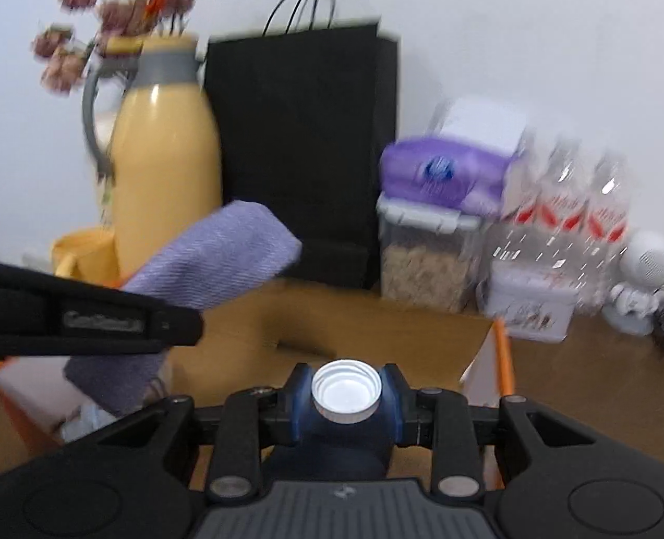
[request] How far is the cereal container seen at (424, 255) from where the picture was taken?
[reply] 40.5 cm
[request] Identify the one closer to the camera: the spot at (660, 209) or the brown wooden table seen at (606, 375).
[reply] the brown wooden table seen at (606, 375)
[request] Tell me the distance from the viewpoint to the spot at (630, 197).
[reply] 37.2 cm
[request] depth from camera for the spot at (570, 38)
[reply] 36.2 cm
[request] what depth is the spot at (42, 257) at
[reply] 96.4 cm
